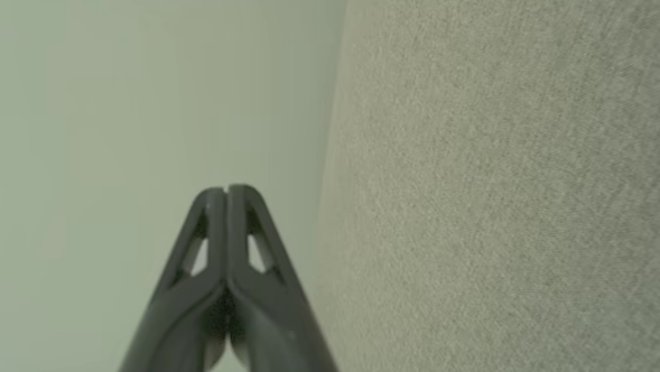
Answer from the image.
Q1. Along the optical axis, what's the offset from the surface at (649, 127) to the surface at (448, 26)? Answer in a sentence.
A1. The depth of the surface at (448, 26) minus the depth of the surface at (649, 127) comes out to 9.6 centimeters.

Q2. Which is closest to the camera between the surface at (554, 159) and the surface at (72, 108)? Answer in a sentence.
A2. The nearer to the camera, of the surface at (554, 159) and the surface at (72, 108), is the surface at (554, 159).

Q3. Tell me the distance from the viewpoint to the surface at (240, 115). Answer in a sentence.
A3. The camera's distance to the surface at (240, 115) comes out to 82.2 centimeters.

Q4. Say the depth of the surface at (391, 294). Answer in a sentence.
A4. The image puts the surface at (391, 294) at a depth of 35.7 centimeters.

Q5. What's the camera depth reading for the surface at (213, 44)? Answer in a sentence.
A5. The surface at (213, 44) is at a depth of 74.7 centimeters.

Q6. I'm wondering how far the surface at (213, 44) is from the surface at (72, 108). Answer in a sentence.
A6. Measured in 3D, the distance from the surface at (72, 108) to the surface at (213, 44) is 22.5 centimeters.

Q7. Give me the direct distance from the surface at (391, 294) to the surface at (649, 127). Answer in a sentence.
A7. As the crow flies, the surface at (391, 294) to the surface at (649, 127) is 20.7 centimeters.

